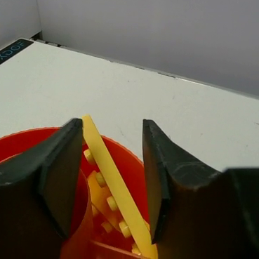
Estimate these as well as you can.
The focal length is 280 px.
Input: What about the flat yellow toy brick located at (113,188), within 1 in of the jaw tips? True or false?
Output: False
